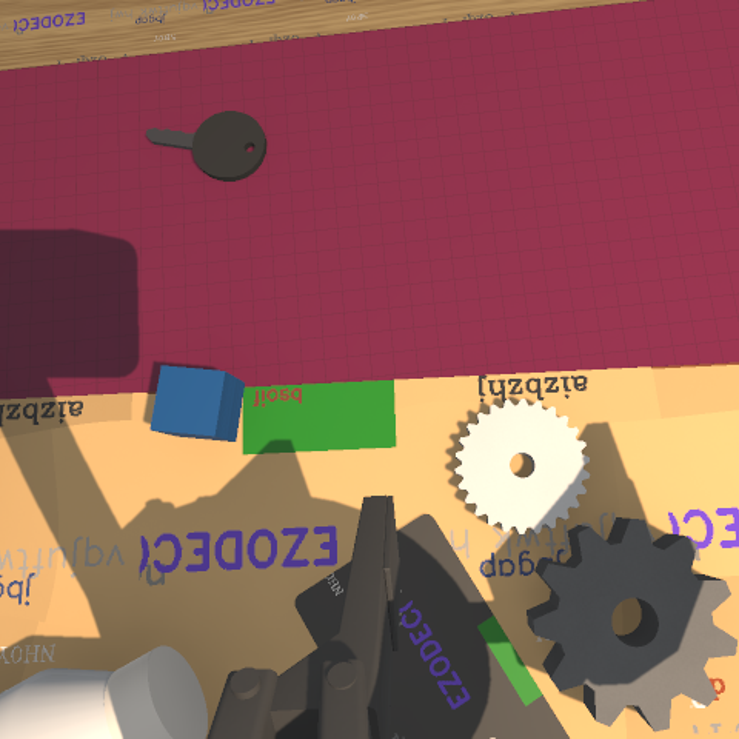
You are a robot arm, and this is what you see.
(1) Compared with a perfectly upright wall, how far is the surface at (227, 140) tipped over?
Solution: ~90 degrees
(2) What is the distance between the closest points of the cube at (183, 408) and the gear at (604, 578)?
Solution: ~111 mm
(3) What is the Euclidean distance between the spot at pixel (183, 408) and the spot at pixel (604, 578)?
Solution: ~141 mm
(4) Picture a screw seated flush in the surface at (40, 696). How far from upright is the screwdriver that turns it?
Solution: ~62 degrees
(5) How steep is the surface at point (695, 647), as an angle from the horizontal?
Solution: ~0 degrees
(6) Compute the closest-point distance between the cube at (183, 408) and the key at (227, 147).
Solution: ~76 mm
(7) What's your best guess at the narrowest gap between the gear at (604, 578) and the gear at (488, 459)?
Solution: ~4 mm
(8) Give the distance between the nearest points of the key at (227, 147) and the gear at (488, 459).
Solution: ~125 mm
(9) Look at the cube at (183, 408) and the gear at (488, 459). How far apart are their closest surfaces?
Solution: ~76 mm
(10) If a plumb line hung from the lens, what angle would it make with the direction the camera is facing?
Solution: ~13 degrees
